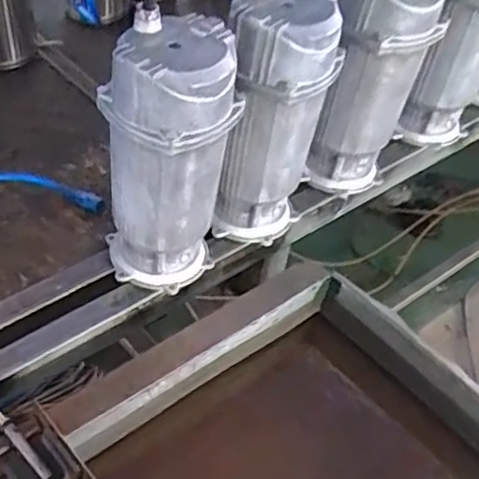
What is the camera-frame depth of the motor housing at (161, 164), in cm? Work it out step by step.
Edges: (189, 14), (127, 283)
Actual span across the view ≈ 31.5 cm
Span in pixels = √((189 - 127)² + (283 - 14)²) = 276 px
Focal length ≈ 660 px
Depth = focal length × actual span / span in pixels = 660 × 31.5 / 276 = 75.3 cm
